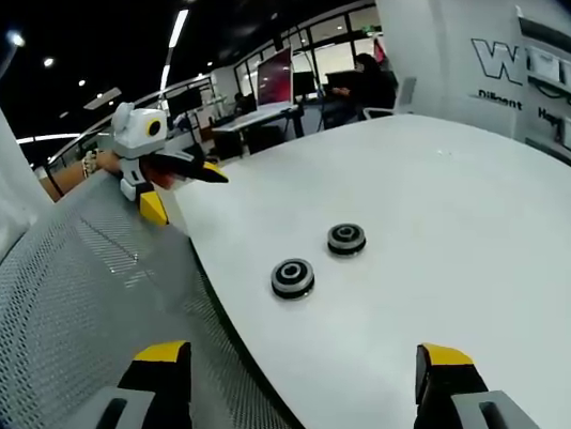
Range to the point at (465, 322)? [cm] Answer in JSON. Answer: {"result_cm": 13.2}
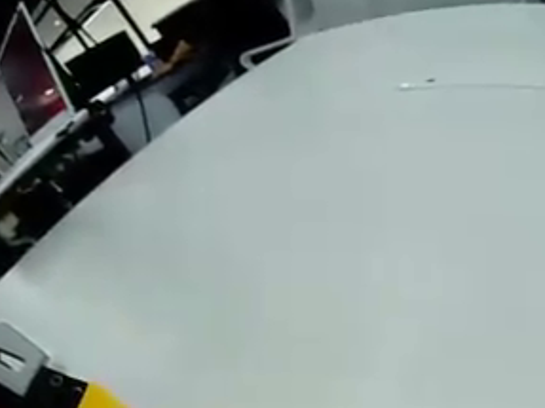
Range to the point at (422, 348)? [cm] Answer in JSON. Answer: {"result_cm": 15.3}
